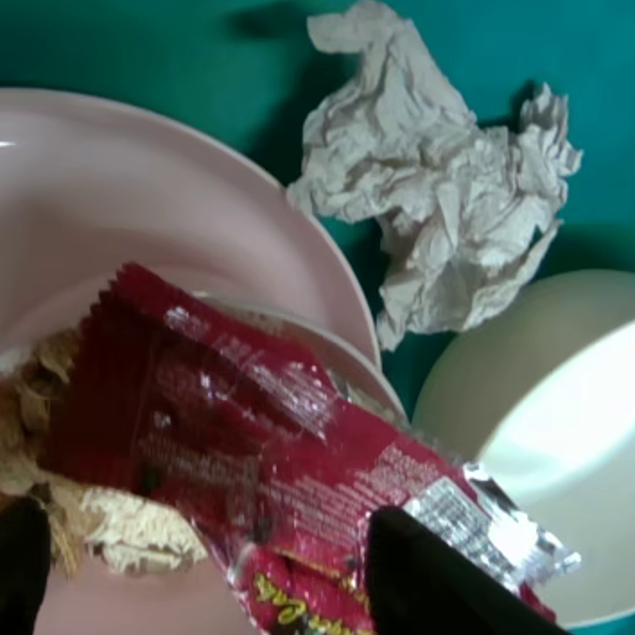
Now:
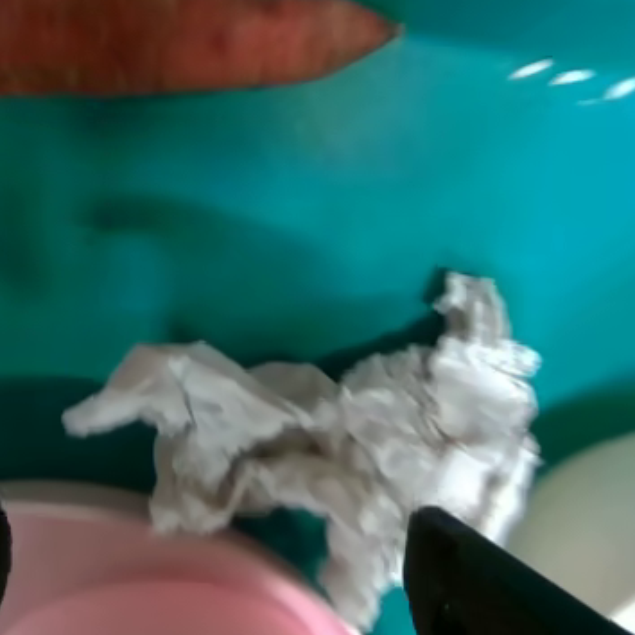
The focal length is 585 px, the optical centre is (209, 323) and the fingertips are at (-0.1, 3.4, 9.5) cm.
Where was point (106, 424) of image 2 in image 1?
[340, 40]
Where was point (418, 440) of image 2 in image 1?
[503, 185]
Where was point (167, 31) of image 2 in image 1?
out of view
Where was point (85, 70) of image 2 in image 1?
out of view
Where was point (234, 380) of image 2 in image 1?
[429, 60]
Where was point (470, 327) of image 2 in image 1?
[547, 124]
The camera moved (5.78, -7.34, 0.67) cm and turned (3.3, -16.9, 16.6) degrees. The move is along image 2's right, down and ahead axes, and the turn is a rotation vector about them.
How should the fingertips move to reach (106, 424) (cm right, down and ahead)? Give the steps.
Same point in image 1: (340, 40)
Lens distortion: small
Without the rotation = (340, 40) rotated by (-3.3, 16.9, -16.6) degrees = (438, 3)
Shift in y = 3 - 424 = -421 px
Pixels from centre = 3 - 323 = -320 px
Depth = (focal length · move down - pixels from centre · move ahead) / shift = (585 · (-7.34) - (-320) · 0.67) / (-421) = (-4293.9 - (-214.4)) / (-421) = -4079.5 / (-421) = 9.7 cm
Right of the camera = (x - centre x) · depth / focal length = (106 - 209) · 9.7 / 585 = -1.7 cm
Down from the camera = (y - centre y) · depth / focal length = (424 - 323) · 9.7 / 585 = 1.7 cm
From the fingertips = (right, down, depth) - fingertips = (-1.7, 1.7, 9.7) - (-0.1, 3.4, 9.5) = (-1.6, -1.7, 0.2) cm
Is that point where the fingertips would close? maybe
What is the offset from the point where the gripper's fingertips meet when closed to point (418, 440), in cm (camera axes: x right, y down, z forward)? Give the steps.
Same point in image 1: (503, 185)
Lens distortion: small
Without the rotation = (503, 185) rotated by (-3.3, 16.9, -16.6) degrees = (691, 74)
Shift in y = 74 - 440 = -366 px
Pixels from centre = 74 - 323 = -249 px
Depth = (focal length · move down - pixels from centre · move ahead) / shift = (585 · (-7.34) - (-249) · 0.67) / (-366) = (-4293.9 - (-166.83)) / (-366) = -4127.07 / (-366) = 11.3 cm
Right of the camera = (x - centre x) · depth / focal length = (418 - 209) · 11.3 / 585 = 4.0 cm
Down from the camera = (y - centre y) · depth / focal length = (440 - 323) · 11.3 / 585 = 2.3 cm
From the fingertips = (right, down, depth) - fingertips = (4.0, 2.3, 11.3) - (-0.1, 3.4, 9.5) = (4.1, -1.1, 1.8) cm
Is that point where the fingertips would close? no
